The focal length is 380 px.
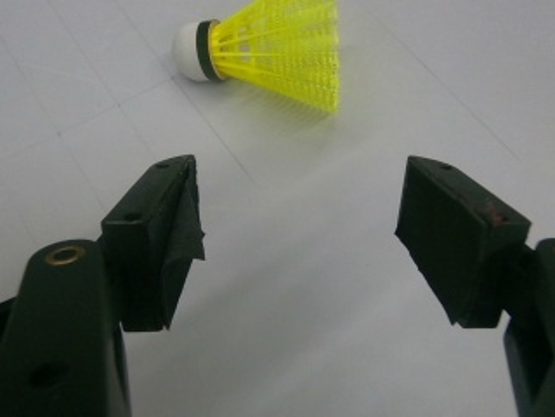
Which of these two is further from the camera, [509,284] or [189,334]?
[189,334]

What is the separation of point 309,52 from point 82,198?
0.115 m

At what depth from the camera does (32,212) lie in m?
0.161

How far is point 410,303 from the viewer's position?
16.0 cm

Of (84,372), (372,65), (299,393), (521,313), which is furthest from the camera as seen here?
(372,65)

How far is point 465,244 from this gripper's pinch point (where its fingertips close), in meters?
0.046

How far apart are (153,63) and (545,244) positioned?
18.8cm

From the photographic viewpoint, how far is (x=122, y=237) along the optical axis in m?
0.075

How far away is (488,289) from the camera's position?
0.079 m

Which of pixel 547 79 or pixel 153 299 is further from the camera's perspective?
pixel 547 79

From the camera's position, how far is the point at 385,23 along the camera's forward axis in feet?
0.721

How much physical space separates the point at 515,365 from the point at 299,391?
0.304 ft

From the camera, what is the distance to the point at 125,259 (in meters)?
0.076

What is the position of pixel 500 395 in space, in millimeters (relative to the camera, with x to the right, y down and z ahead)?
(90, 75, 149)

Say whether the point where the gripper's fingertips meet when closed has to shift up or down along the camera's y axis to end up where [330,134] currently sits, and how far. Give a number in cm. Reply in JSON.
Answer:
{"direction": "up", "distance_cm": 3.2}

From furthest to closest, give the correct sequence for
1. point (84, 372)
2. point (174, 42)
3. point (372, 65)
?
point (372, 65), point (174, 42), point (84, 372)

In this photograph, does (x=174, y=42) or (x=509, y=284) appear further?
(x=174, y=42)

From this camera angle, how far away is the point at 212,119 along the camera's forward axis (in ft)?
0.611

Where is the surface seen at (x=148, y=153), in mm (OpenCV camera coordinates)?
(-60, -26, 176)

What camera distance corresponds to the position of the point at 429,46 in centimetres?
21.6

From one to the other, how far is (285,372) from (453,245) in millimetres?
90

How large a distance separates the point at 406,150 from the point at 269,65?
80 millimetres

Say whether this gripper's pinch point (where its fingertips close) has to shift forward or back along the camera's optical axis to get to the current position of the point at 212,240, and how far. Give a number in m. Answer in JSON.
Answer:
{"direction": "forward", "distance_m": 0.056}

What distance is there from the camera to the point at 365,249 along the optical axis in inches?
6.60

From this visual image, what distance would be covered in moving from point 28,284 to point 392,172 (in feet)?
0.515

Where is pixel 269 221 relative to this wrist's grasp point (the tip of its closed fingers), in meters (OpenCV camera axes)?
(-0.009, 0.010, 0.061)

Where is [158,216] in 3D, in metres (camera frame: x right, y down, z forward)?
(-0.025, 0.002, 0.081)
